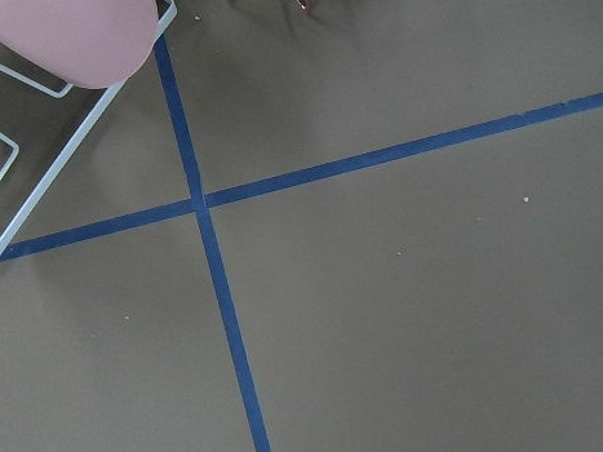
**What is the distance between the camera and point column 111, row 320?**
40.3 cm

**What is the distance between the camera and point column 186, row 215?**
40.8 cm

**What is the distance between the camera and point column 558, row 264?**
41.7 cm

**What is the distance between the camera and point column 595, row 428?**
41.3 cm

**What is the distance between the camera and point column 162, row 125?**
41.1 cm

**What is the distance between the camera and point column 154, row 7?**
34.6 cm

**I need to know: is point column 227, row 391 over 29 cm from the camera?**
Yes

